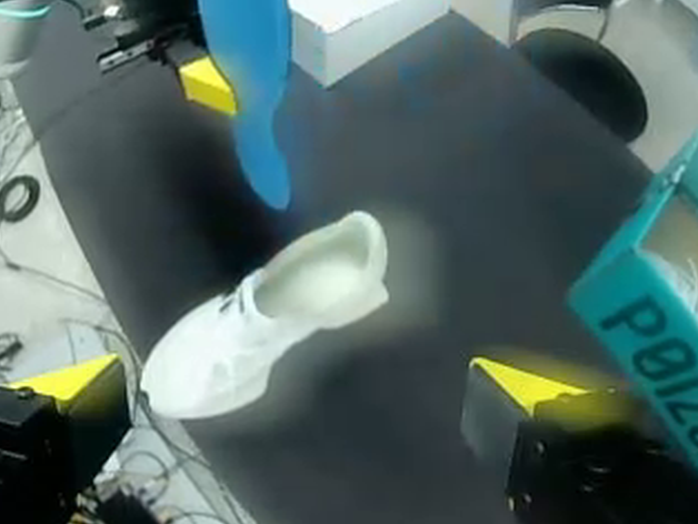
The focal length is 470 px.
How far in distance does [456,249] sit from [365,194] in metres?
0.132

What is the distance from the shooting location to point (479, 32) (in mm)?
701

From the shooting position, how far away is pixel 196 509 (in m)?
1.008

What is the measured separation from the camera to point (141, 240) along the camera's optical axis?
539mm

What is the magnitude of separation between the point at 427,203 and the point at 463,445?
293 millimetres

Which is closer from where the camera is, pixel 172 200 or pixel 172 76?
pixel 172 200

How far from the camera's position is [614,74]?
969mm

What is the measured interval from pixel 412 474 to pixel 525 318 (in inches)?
8.60

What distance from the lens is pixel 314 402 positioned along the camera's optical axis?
1.587 ft

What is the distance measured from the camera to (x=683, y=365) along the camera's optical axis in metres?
0.406

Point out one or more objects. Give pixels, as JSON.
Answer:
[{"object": "sneaker", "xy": [263, 311]}]

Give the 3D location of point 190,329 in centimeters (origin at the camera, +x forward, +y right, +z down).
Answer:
(45.0, -15.7, 7.1)

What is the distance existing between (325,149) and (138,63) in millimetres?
352

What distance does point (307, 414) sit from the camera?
1.571 ft

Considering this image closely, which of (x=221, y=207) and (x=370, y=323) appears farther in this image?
(x=221, y=207)

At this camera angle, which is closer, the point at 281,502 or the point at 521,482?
the point at 521,482

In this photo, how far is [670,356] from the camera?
41.9cm

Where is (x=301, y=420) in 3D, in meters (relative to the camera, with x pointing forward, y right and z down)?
(0.476, -0.047, 0.169)
